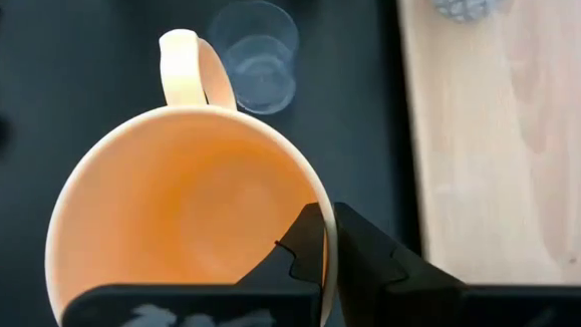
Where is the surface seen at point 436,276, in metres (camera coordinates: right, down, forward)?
(0.027, 0.021, 0.061)

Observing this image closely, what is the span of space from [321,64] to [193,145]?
0.770 feet

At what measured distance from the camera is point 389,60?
330 mm

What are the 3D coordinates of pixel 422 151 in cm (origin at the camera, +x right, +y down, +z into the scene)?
(10.7, -0.9, 26.7)

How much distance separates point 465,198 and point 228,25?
238 millimetres

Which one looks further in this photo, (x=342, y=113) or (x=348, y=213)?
(x=342, y=113)

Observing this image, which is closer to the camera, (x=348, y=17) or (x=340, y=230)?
(x=340, y=230)

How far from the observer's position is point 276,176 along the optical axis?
0.473 ft

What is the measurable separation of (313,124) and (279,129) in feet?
0.108

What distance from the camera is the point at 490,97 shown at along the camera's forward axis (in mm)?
279

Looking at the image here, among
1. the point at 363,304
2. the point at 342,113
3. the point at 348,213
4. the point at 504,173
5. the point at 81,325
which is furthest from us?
the point at 342,113

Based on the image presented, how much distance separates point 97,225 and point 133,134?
36 millimetres

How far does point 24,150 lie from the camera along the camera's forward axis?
32.3 centimetres

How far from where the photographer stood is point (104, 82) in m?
0.338

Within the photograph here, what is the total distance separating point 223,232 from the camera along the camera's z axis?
0.509 feet

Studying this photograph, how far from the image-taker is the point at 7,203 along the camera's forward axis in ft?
1.021

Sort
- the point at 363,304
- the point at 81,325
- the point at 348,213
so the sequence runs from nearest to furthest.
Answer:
1. the point at 81,325
2. the point at 363,304
3. the point at 348,213

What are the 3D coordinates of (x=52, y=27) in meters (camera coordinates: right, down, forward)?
(-0.253, -0.145, 0.354)

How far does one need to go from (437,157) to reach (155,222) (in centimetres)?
21.5

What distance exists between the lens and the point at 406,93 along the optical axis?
299 millimetres

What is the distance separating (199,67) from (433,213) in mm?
210

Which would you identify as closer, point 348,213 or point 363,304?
point 363,304

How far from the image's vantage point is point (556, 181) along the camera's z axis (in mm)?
260
